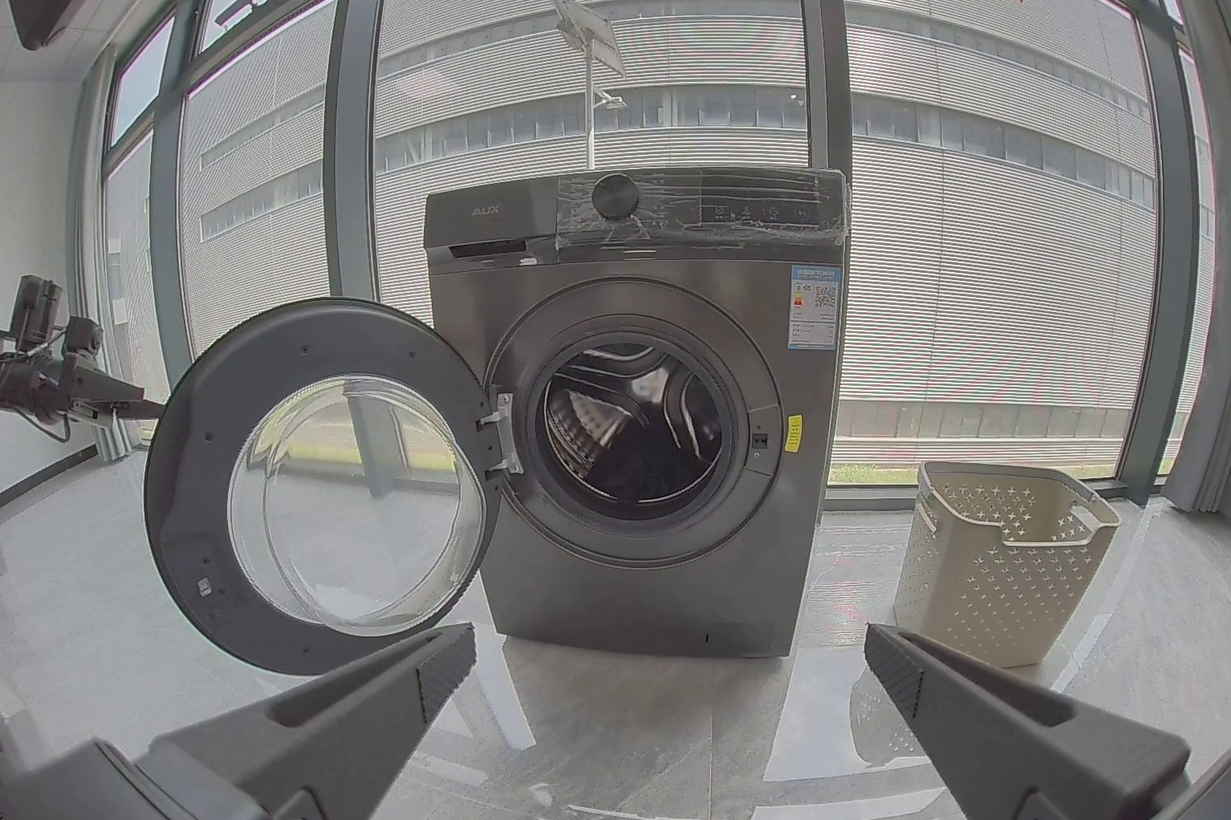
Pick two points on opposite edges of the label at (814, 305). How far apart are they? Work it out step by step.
Actual size ≈ 10.8 cm
Opposite edges: (813, 349), (815, 266)
Size in the image = √((815 - 813)² + (349 - 266)²) = 83 px
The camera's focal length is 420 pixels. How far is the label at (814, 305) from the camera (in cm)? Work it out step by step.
Distance from the camera = focal length × actual size / size in the image = 420 × 10.8 / 83 = 54.7 cm
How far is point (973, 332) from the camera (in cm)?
107.9
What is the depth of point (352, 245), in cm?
111.9
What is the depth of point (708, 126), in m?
1.02
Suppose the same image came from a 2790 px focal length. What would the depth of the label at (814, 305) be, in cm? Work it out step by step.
Distance from the camera = focal length × actual size / size in the image = 2790 × 10.8 / 83 = 363.0 cm
